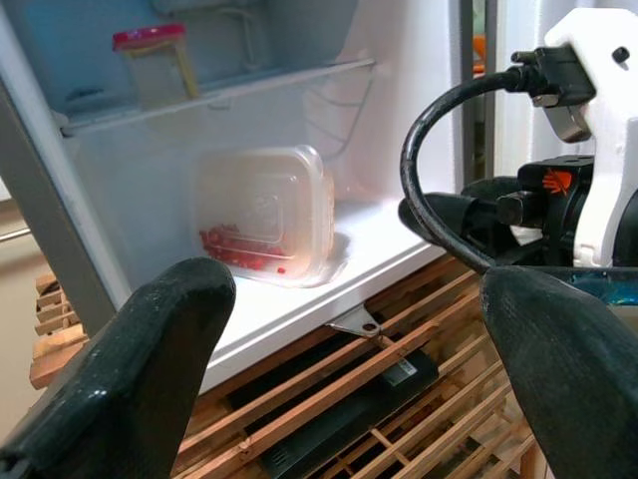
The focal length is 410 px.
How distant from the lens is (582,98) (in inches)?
5.37

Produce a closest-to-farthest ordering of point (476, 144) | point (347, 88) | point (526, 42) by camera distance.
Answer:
point (526, 42) → point (476, 144) → point (347, 88)

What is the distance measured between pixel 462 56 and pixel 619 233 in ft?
1.033

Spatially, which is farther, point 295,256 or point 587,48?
point 295,256

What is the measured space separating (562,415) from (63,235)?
0.902 feet

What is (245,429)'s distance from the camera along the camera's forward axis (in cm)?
32.0

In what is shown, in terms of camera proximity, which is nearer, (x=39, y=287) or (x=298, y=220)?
(x=298, y=220)

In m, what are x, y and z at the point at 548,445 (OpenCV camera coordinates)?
(0.042, 0.039, 0.075)

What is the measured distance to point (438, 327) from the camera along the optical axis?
1.249ft

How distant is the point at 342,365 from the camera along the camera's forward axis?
0.366 meters

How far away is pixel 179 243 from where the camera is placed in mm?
488

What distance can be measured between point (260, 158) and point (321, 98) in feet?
0.651

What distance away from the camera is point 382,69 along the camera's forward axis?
18.41 inches

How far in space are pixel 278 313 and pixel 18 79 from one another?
0.252 m

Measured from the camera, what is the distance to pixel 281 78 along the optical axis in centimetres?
44.0

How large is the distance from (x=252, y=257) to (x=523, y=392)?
36.8cm

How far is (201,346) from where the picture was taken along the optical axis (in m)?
0.084

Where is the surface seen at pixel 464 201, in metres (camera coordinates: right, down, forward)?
(0.070, -0.020, 0.203)

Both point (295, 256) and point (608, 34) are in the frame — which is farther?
point (295, 256)

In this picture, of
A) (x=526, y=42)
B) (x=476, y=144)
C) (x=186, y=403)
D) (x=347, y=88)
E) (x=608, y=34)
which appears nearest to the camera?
(x=186, y=403)

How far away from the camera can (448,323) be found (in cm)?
38.8

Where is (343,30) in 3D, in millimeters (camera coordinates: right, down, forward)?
(22, -256, 490)

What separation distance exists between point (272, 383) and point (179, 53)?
317mm
